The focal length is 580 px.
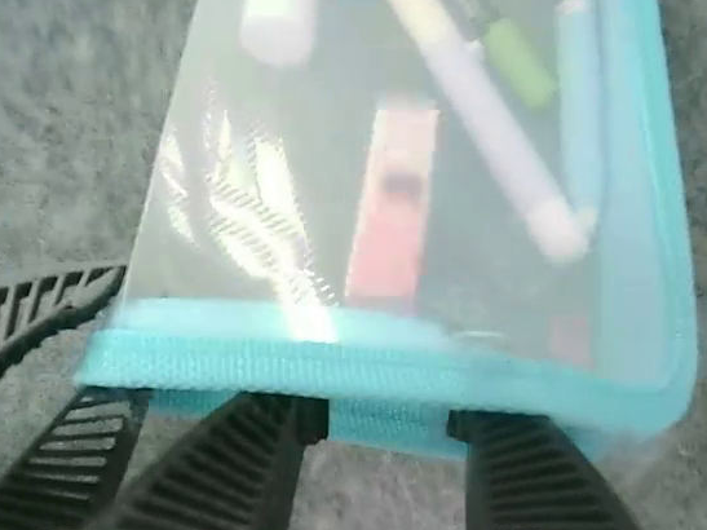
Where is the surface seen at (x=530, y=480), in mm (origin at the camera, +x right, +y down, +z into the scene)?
(28, 34, 91)

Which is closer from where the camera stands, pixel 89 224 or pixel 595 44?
pixel 595 44

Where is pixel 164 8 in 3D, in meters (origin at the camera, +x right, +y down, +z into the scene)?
(-0.064, -0.087, 0.203)

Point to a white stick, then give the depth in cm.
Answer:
[278, 10], 18.8 cm

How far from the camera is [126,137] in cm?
21.2

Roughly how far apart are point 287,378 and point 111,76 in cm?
15.0

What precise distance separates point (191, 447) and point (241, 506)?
1.4cm

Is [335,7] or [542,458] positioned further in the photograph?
[335,7]

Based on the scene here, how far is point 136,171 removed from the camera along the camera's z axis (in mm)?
215

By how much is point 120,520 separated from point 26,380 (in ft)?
0.612

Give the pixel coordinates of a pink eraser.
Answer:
(392,211)

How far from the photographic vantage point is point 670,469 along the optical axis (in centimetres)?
23.1

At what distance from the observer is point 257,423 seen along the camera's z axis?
4.11 inches

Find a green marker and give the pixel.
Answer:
(506, 53)

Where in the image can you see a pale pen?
(481, 132)

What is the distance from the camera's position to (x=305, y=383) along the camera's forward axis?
107 mm

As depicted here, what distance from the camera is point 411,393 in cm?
10.5

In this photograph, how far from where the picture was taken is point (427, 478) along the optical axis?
0.776 feet

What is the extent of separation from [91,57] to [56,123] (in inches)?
1.08

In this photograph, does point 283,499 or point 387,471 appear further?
point 387,471

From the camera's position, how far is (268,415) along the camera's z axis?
0.349 ft
